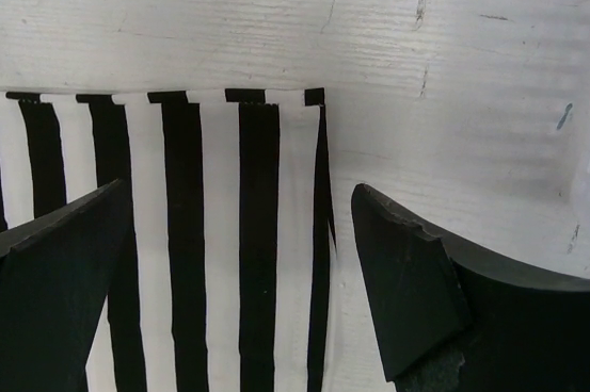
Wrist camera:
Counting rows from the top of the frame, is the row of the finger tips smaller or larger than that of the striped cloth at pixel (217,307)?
The row number is smaller for the finger tips.
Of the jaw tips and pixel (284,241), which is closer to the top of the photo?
The jaw tips are nearer the top of the photo than pixel (284,241).
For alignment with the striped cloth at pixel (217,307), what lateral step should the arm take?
Maybe 1.5 centimeters left.
